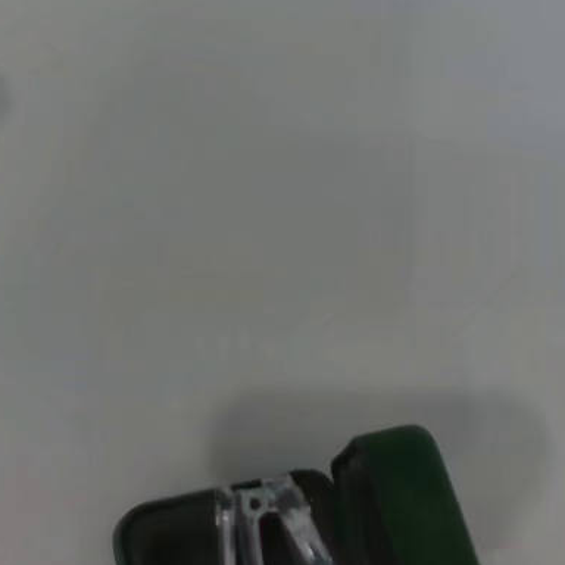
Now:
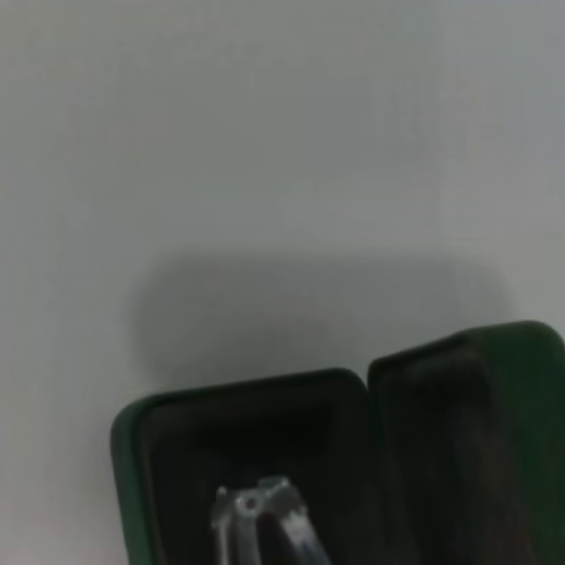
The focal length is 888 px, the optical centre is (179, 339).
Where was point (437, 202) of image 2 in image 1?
[391, 320]
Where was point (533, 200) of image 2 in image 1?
[478, 312]
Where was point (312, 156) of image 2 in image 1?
[278, 290]
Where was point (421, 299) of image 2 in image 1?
[383, 404]
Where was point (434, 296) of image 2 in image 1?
[395, 401]
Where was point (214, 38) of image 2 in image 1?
[188, 203]
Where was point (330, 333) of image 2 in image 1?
[303, 438]
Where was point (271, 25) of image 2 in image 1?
[236, 188]
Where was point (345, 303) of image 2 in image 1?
[314, 412]
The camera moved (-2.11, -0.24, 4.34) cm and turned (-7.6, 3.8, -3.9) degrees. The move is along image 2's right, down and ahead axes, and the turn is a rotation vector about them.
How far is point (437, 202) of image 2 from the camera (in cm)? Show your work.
In image 1: (391, 320)
Lens distortion: small
With the camera's turn undone = (391, 320) rotated by (7.6, -3.8, 3.9) degrees = (336, 215)
Disparity in x = 336 - 437 = -101 px
Pixels from centre = 336 - 179 = 157 px
Depth = (focal length * move right - pixels from centre * move ahead) / disparity = (888 * (-2.11) - 157 * 4.34) / (-101) = (-1873.68 - 681.38) / (-101) = -2555.06 / (-101) = 25.3 cm
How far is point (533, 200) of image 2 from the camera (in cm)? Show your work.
In image 1: (478, 312)
Lens distortion: small
With the camera's turn undone = (478, 312) rotated by (7.6, -3.8, 3.9) degrees = (422, 213)
Disparity in x = 422 - 533 = -111 px
Pixels from centre = 422 - 179 = 243 px
Depth = (focal length * move right - pixels from centre * move ahead) / disparity = (888 * (-2.11) - 243 * 4.34) / (-111) = (-1873.68 - 1054.62) / (-111) = -2928.3 / (-111) = 26.4 cm
